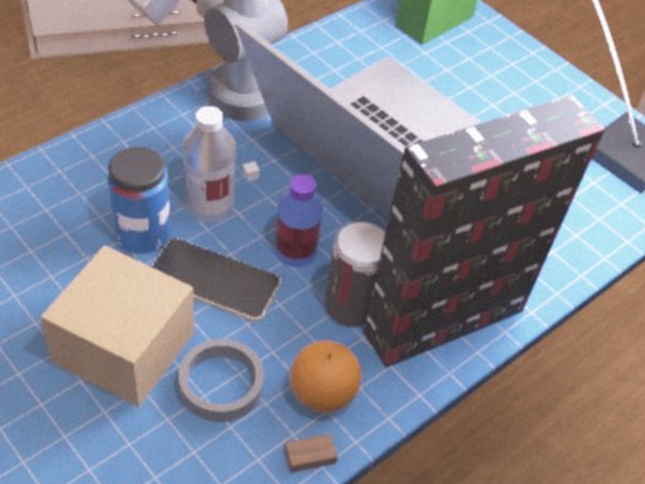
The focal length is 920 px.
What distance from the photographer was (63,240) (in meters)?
1.14

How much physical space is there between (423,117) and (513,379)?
969 millimetres

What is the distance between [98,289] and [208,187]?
0.21 meters

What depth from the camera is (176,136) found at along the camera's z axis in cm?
127.9

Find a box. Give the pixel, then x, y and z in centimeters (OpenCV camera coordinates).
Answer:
(120, 325), at (-21.2, 8.7, 96.4)

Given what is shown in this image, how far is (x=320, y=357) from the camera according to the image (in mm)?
983

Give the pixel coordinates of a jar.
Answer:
(139,198)

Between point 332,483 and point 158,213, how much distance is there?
1.235ft

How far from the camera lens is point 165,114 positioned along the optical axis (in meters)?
1.31

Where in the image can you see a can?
[353,272]

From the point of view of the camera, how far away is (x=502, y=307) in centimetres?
109.7

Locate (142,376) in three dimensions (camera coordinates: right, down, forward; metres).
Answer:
(-0.191, 0.142, 0.974)

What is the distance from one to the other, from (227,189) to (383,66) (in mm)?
382

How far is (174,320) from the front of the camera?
0.99m

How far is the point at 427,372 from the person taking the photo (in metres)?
1.07

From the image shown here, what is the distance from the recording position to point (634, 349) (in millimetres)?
2205

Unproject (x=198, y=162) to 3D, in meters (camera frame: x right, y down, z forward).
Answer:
(-0.148, -0.095, 1.104)
